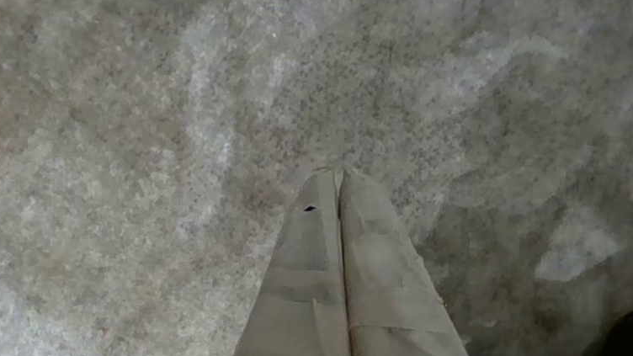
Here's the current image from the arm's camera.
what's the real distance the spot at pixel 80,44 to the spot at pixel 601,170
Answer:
about 0.457m
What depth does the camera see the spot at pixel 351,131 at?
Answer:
about 0.474m
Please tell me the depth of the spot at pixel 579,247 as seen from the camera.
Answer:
about 0.501m
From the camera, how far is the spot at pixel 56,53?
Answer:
about 0.453m
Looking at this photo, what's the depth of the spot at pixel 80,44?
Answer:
about 0.452m
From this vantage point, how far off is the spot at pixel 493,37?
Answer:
about 0.462m
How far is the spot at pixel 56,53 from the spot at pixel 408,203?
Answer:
about 0.327m
